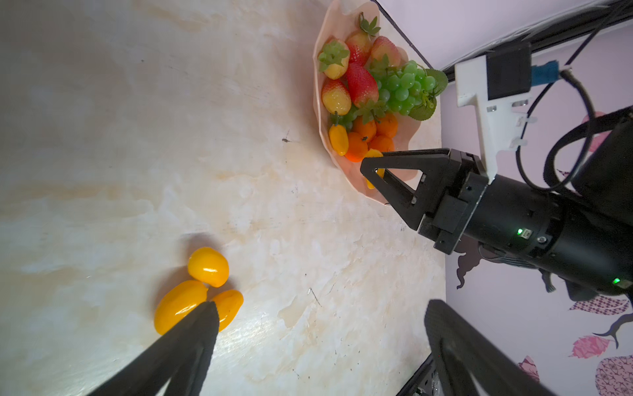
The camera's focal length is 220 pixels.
forward TCP travel left to the strawberry located at (x=383, y=47) (centimeters): 26.7
fingertip centering move for the strawberry located at (x=383, y=47) (centimeters; positive means left and up): -8.4, +11.3
distance, fingertips to the fruit bowl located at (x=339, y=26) (centimeters): 29.9
